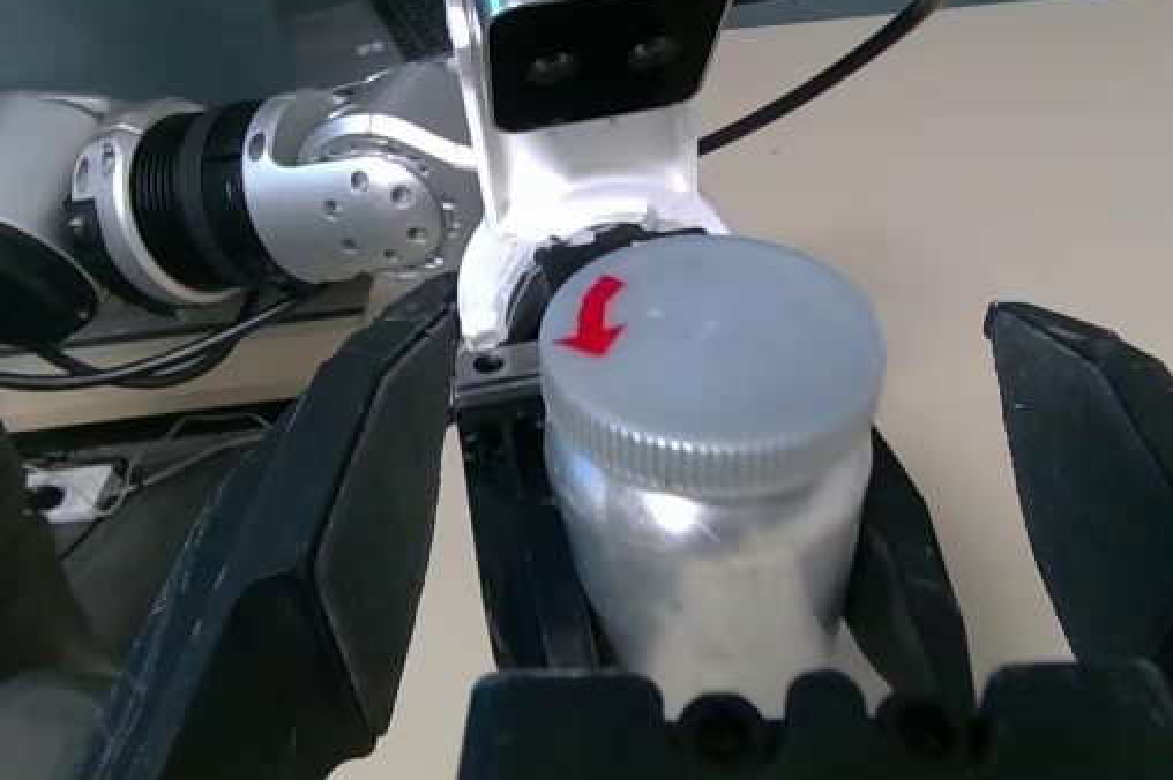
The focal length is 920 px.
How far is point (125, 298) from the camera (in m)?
0.301
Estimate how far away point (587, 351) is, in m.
0.138
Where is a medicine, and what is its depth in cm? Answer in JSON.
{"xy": [693, 455], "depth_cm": 12.4}
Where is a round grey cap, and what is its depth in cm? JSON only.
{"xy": [770, 358], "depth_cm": 13.5}
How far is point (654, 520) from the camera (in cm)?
13.4
